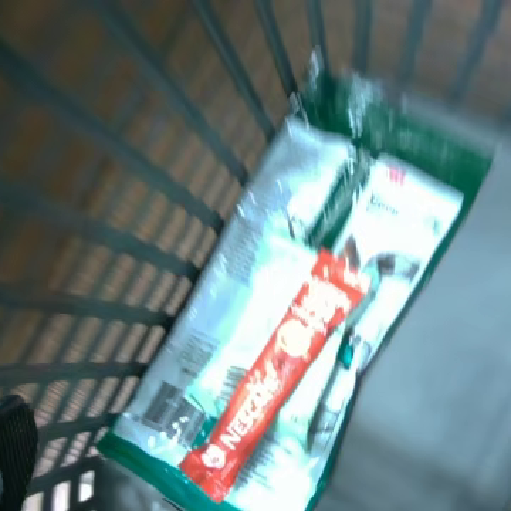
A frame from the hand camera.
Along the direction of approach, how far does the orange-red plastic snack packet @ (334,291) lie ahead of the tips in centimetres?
17 cm
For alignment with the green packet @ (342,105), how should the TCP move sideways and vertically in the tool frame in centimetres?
right 5 cm, up 2 cm
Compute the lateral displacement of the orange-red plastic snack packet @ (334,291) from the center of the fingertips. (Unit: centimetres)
right 4 cm
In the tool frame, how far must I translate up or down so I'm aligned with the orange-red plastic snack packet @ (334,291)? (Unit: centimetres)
down 7 cm
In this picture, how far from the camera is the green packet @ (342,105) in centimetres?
32 cm
